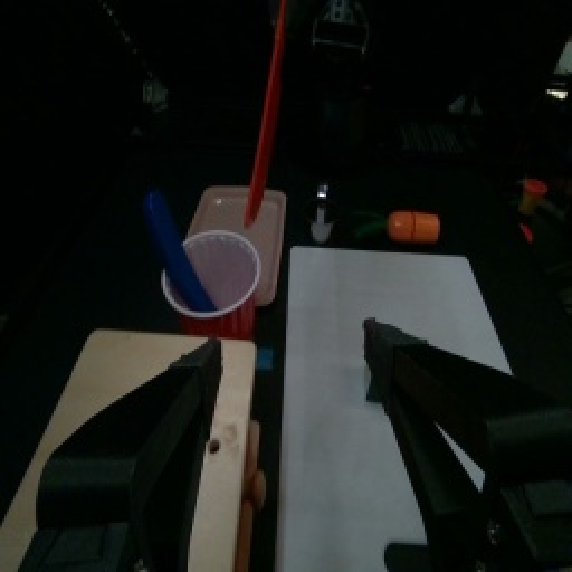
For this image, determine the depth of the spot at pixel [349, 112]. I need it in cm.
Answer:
62
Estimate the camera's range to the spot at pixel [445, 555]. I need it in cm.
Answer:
10
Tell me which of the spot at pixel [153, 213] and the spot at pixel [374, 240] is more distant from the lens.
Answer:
spot at pixel [374, 240]
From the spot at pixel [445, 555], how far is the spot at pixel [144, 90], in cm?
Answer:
84
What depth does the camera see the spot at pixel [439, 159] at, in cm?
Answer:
68
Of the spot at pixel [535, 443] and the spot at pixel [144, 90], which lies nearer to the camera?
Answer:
spot at pixel [535, 443]
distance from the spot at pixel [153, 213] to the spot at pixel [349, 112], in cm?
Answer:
42
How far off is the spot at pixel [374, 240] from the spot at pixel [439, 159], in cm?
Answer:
25
